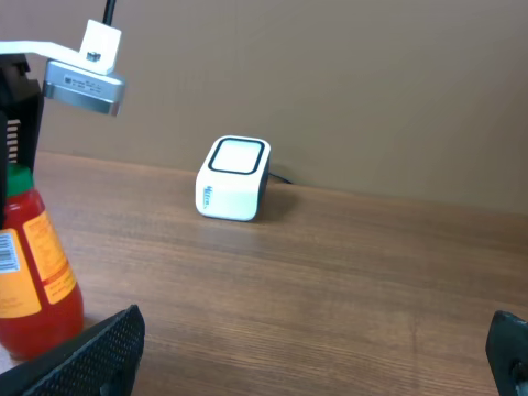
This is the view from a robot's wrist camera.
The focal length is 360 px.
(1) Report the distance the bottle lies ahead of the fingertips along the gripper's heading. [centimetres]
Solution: 13.5
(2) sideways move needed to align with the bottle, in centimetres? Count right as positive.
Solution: -21.1
